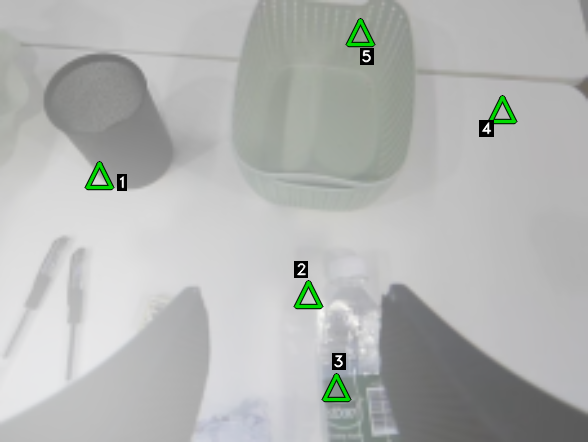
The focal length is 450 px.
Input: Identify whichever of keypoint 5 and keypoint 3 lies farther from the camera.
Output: keypoint 5
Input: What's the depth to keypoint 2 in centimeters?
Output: 41.2 centimeters
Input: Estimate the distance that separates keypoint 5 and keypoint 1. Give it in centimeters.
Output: 30.2 centimeters
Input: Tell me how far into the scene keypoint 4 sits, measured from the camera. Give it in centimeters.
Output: 49.5 centimeters
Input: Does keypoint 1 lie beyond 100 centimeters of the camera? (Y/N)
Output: N
